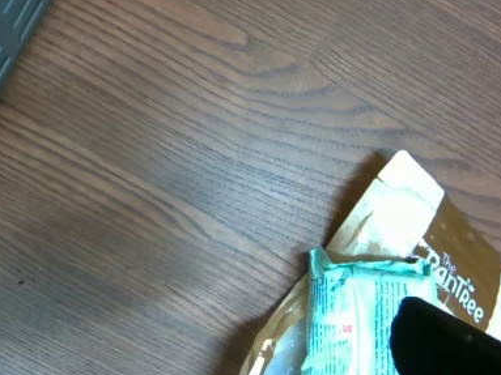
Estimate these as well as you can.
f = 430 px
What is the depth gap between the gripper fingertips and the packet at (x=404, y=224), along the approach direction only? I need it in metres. 0.152 m or so.
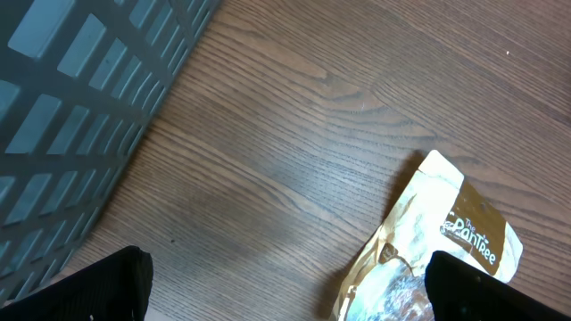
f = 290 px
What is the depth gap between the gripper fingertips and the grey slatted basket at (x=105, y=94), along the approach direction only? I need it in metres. 0.090 m or so.
